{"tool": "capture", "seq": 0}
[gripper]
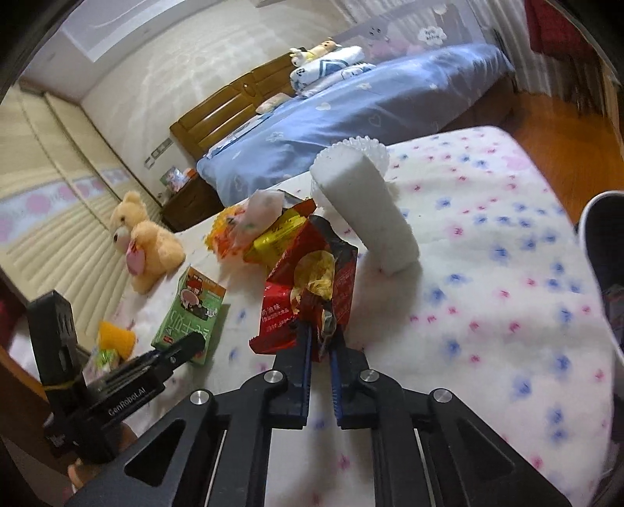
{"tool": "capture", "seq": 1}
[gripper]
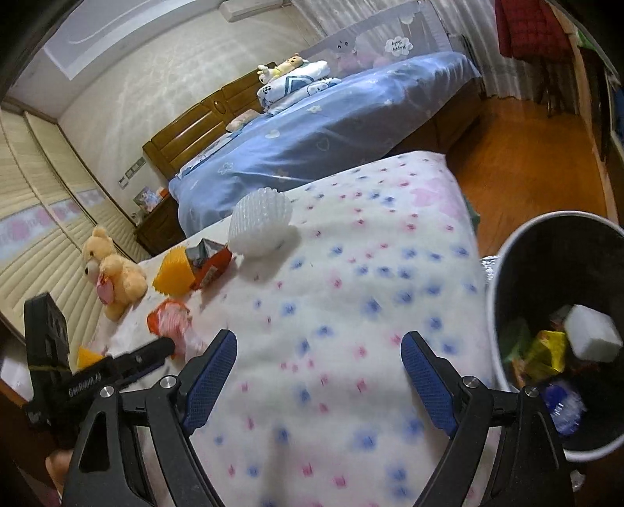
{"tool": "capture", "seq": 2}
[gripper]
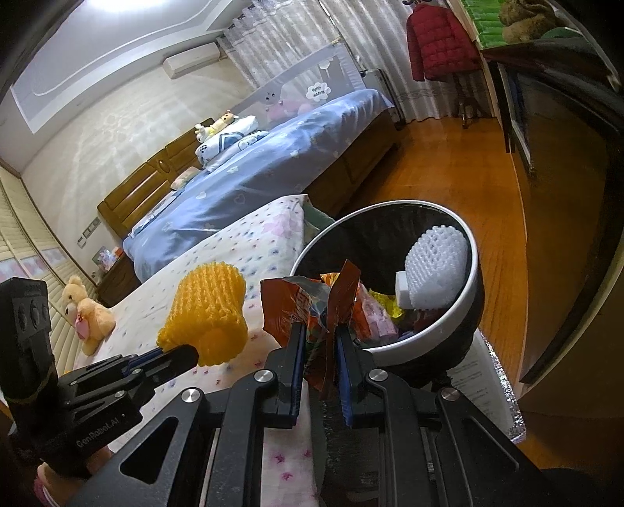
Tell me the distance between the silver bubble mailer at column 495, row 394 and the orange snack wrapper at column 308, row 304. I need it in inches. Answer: ~14.1 inches
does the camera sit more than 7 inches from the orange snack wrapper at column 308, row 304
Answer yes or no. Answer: No
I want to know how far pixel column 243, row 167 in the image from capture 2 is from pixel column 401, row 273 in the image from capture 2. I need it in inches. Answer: ~28.1 inches
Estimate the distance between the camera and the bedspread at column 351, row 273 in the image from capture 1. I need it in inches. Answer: ~7.0 inches
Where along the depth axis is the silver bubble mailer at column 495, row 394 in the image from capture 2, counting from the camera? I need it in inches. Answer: ~9.9 inches
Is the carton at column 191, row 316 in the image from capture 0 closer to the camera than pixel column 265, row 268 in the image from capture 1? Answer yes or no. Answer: Yes
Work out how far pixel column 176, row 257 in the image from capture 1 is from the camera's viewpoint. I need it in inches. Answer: ~11.6 inches
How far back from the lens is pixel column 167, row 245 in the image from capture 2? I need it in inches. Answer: ~24.1 inches
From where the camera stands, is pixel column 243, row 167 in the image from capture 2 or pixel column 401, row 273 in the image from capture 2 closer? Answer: Pixel column 401, row 273 in the image from capture 2
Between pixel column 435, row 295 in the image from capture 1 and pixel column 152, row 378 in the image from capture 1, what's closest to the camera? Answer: Pixel column 435, row 295 in the image from capture 1
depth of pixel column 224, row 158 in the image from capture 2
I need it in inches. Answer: ~64.4 inches
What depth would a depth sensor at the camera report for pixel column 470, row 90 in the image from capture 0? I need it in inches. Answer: ~24.4 inches
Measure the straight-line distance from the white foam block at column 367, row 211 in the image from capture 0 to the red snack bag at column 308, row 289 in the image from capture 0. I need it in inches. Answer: ~1.9 inches
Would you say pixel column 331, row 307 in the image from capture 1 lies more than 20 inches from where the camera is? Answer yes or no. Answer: No
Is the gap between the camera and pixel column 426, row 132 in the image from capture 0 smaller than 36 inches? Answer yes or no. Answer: Yes
